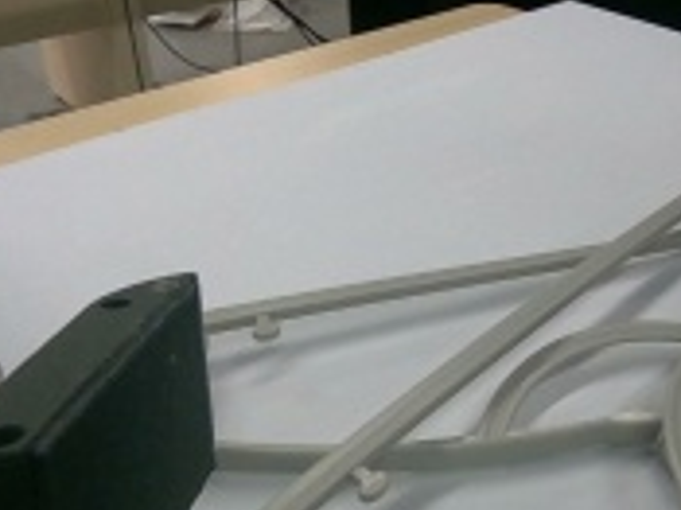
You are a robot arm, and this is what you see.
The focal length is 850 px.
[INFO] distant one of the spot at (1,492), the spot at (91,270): the spot at (91,270)
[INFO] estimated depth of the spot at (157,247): 40.2 cm
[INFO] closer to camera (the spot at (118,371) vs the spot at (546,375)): the spot at (118,371)
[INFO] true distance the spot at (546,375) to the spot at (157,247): 19.2 cm
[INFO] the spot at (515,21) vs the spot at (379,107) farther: the spot at (515,21)
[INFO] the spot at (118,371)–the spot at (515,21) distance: 60.6 cm
